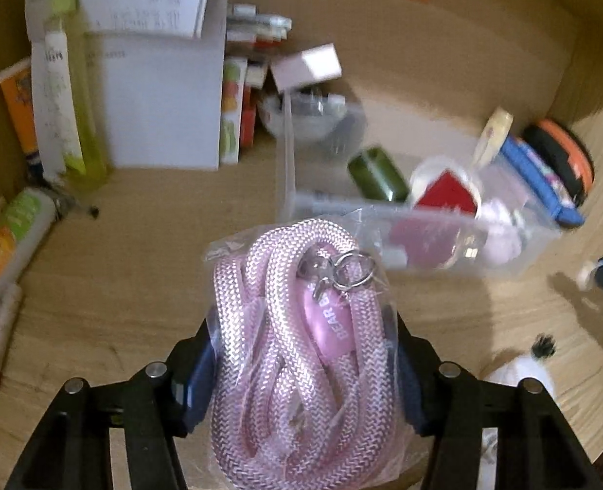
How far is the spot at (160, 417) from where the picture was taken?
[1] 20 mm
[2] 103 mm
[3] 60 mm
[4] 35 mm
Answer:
[3]
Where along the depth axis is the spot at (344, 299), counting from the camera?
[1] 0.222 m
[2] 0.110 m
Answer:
[2]
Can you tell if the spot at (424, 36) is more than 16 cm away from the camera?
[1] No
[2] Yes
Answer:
[2]
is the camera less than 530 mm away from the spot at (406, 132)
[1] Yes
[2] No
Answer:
[1]
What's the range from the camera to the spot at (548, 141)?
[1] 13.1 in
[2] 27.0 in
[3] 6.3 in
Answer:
[1]
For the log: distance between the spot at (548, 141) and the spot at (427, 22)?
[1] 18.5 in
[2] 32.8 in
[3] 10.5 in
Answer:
[3]
